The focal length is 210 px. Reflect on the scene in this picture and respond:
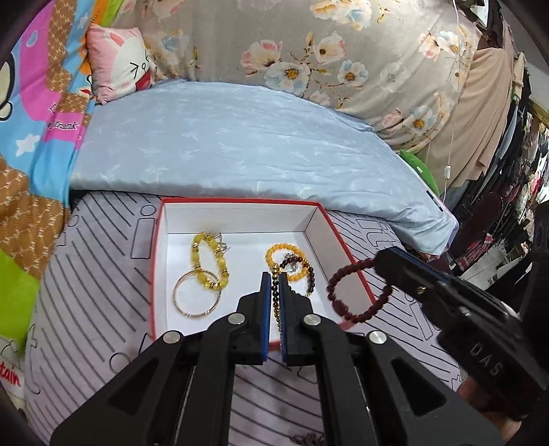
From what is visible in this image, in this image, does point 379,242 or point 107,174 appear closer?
point 107,174

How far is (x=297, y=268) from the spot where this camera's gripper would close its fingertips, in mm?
174

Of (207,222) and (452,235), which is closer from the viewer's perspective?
(207,222)

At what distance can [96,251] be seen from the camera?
8.37 inches

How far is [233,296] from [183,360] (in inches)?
7.34

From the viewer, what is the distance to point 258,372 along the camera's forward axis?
183mm

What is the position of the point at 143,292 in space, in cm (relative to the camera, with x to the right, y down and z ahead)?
(-15.5, 8.3, 20.6)

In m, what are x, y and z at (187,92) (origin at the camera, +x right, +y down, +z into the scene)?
(-0.353, -0.529, 0.685)

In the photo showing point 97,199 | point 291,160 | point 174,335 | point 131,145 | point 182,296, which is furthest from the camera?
point 291,160

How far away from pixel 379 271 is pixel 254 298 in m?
0.08

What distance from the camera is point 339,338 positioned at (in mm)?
68

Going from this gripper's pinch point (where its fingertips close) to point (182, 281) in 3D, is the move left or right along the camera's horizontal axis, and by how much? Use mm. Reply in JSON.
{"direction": "left", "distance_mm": 113}

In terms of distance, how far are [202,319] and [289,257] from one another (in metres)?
0.15

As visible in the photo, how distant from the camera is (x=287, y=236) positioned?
0.34 m

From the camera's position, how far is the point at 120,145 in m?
0.33

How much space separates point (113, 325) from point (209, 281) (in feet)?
0.44

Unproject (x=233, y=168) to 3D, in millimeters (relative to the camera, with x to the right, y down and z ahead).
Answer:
(-77, -101, 378)

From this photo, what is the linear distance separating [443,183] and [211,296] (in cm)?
147.6

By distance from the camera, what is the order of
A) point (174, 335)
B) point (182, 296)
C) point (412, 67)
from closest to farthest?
point (174, 335), point (182, 296), point (412, 67)

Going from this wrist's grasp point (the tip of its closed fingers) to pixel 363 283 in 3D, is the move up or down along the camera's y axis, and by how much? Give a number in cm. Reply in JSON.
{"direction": "down", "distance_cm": 3.9}

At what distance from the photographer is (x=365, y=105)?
97.2cm

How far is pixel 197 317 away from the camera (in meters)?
0.21

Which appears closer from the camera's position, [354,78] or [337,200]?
[337,200]

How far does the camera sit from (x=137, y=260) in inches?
9.13

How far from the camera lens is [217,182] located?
1.101 ft

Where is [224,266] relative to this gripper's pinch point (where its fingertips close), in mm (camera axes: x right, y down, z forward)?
(-64, 21, 134)

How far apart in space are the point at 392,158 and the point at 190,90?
38.51 inches
